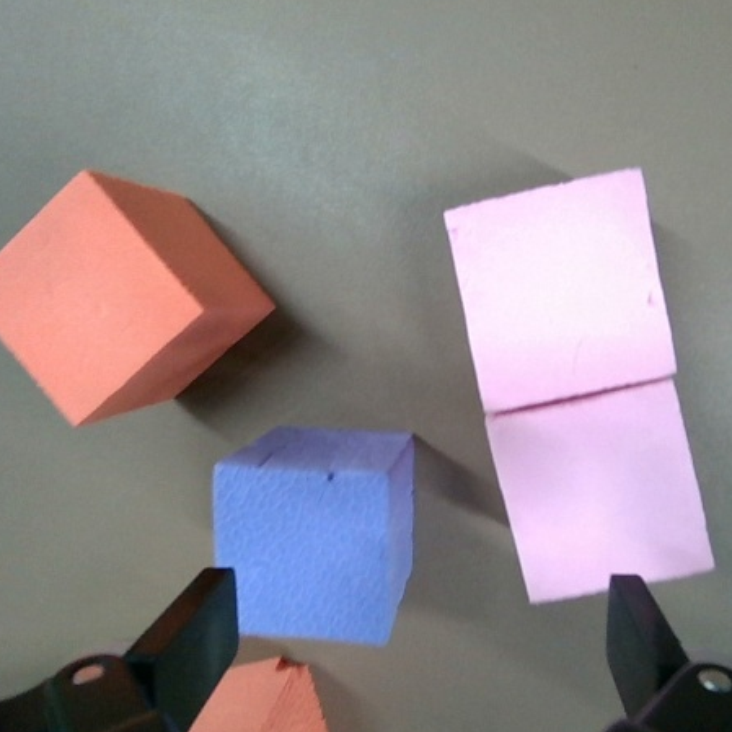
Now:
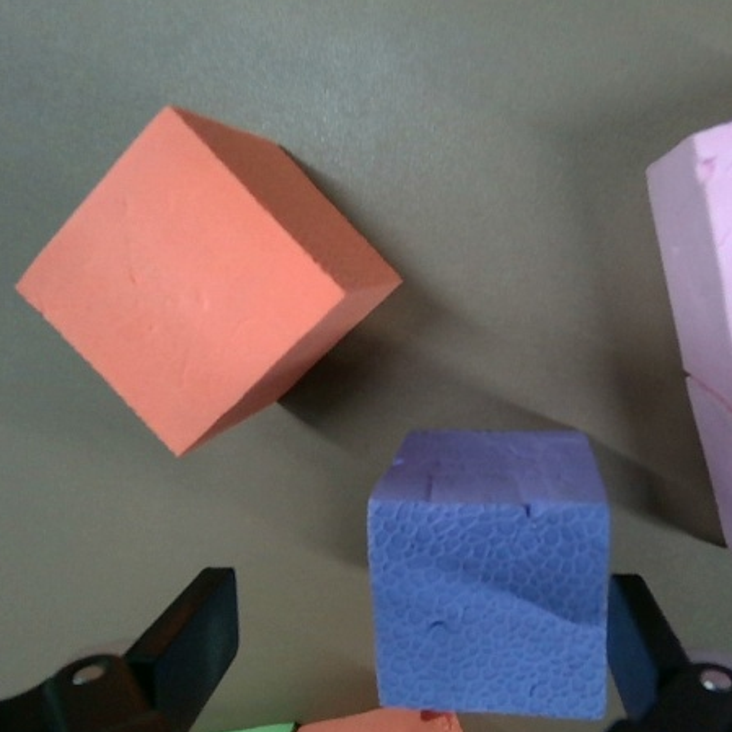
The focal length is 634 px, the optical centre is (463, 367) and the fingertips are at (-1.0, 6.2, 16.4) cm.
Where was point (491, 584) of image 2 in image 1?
[302, 533]
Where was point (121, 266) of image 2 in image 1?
[42, 282]
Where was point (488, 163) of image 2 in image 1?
[344, 221]
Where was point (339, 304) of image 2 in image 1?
[201, 317]
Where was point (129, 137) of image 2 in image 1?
[56, 189]
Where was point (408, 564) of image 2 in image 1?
[241, 515]
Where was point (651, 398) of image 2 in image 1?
[462, 410]
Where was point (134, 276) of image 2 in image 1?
[51, 290]
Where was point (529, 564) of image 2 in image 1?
[330, 518]
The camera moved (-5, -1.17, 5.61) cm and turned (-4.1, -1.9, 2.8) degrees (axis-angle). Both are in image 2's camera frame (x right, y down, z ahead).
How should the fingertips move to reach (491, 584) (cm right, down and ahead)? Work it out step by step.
In image 1: (302, 533)
Lens distortion: small
With the camera's turn undone = (302, 533) rotated by (4.1, 1.9, -2.8) degrees = (334, 491)
Disparity in x = 334 - 491 = -157 px
Pixels from centre = 334 - 463 = -129 px
Depth = (focal length * move right - pixels from centre * move ahead) / disparity = (634 * (-5) - (-129) * 5.61) / (-157) = (-3170 - (-723.69)) / (-157) = -2446.31 / (-157) = 15.6 cm
Right of the camera = (x - centre x) * depth / focal length = (491 - 463) * 15.6 / 634 = 0.7 cm
Down from the camera = (y - centre y) * depth / focal length = (584 - 367) * 15.6 / 634 = 5.3 cm
From the fingertips = (right, down, depth) - fingertips = (0.7, 5.3, 15.6) - (-1.0, 6.2, 16.4) = (1.7, -0.9, -0.8) cm
Between the fingers? yes
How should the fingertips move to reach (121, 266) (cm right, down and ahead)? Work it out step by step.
In image 1: (42, 282)
Lens distortion: small
With the camera's turn undone = (42, 282) rotated by (4.1, 1.9, -2.8) degrees = (63, 258)
Disparity in x = 63 - 121 = -58 px
Pixels from centre = 63 - 463 = -400 px
Depth = (focal length * move right - pixels from centre * move ahead) / disparity = (634 * (-5) - (-400) * 5.61) / (-58) = (-3170 - (-2244)) / (-58) = -926 / (-58) = 16.0 cm
Right of the camera = (x - centre x) * depth / focal length = (121 - 463) * 16.0 / 634 = -8.6 cm
Down from the camera = (y - centre y) * depth / focal length = (266 - 367) * 16.0 / 634 = -2.5 cm
From the fingertips = (right, down, depth) - fingertips = (-8.6, -2.5, 16.0) - (-1.0, 6.2, 16.4) = (-7.6, -8.7, -0.4) cm
Between the fingers? no
